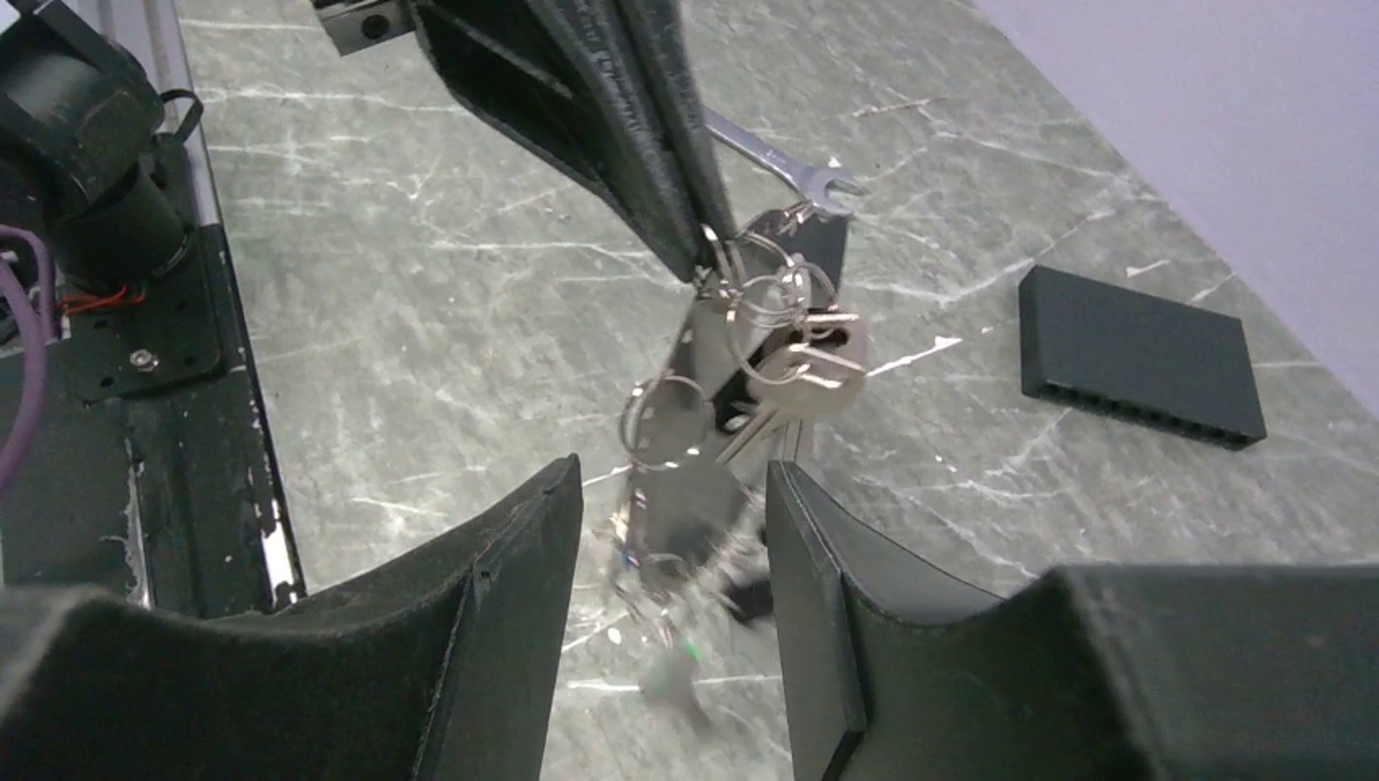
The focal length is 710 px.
Which way should the labelled black box located at (1132, 357) slide to get farther from the centre of the photo, left or right?
Answer:
Right.
If the labelled black box located at (1132, 357) were slid straight up to the top edge of the photo, would it still be in the left half?
Answer:
No.
